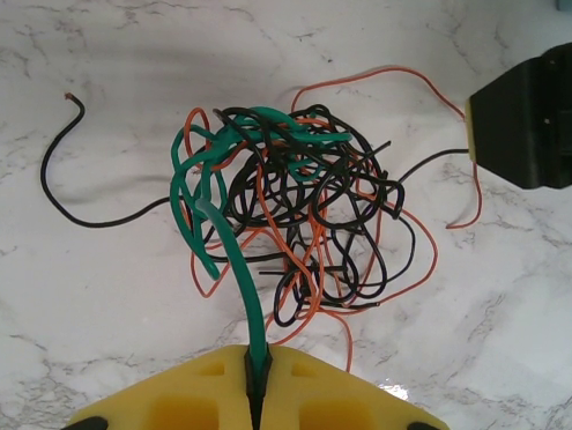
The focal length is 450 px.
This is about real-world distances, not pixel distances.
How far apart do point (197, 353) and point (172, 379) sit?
19.3 cm

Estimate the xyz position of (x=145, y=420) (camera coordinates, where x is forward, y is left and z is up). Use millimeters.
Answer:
(64, 21, -30)

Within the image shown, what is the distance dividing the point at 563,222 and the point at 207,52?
0.281 m

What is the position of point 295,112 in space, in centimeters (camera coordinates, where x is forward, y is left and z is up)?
(27.1, -0.5, 6.0)

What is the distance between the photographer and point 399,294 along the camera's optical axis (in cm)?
29.9

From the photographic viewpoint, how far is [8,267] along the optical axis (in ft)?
0.741

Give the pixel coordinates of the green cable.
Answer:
[234, 259]

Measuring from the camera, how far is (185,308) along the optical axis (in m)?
0.255

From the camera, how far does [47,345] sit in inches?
9.09

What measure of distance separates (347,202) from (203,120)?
4.01 inches

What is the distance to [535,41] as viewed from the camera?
0.339m

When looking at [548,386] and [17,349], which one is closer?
[17,349]

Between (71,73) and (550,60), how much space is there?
23.2 cm

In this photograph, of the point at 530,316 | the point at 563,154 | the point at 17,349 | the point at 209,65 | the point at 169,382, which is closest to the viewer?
the point at 169,382

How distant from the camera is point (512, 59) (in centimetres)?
33.2

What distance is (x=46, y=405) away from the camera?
230 mm

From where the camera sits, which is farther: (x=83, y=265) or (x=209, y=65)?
(x=209, y=65)

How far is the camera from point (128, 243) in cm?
24.6
